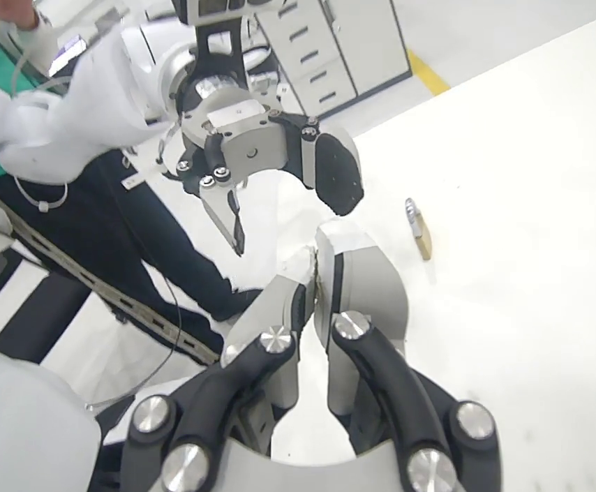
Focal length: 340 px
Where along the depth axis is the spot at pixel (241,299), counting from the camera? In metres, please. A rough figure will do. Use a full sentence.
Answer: Seen from the camera, the spot at pixel (241,299) lies at a depth of 1.47 metres.
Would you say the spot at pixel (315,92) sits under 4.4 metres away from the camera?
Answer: Yes.
